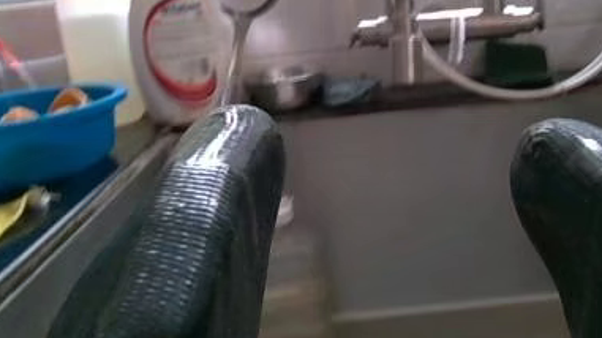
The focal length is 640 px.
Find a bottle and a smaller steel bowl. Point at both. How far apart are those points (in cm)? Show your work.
Bottle: pixel (92, 7), depth ≈ 60.8 cm
Smaller steel bowl: pixel (282, 89), depth ≈ 61.5 cm
Difference across the image ≈ 19.8 cm
Depth difference = 61.5 - 60.8 = 0.7 cm
Total distance = sqrt(difference across the image^2 + depth difference^2) = sqrt(19.8^2 + 0.7^2) = 19.8 cm
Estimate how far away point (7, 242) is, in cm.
36.5
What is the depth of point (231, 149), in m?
0.081
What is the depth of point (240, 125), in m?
0.092
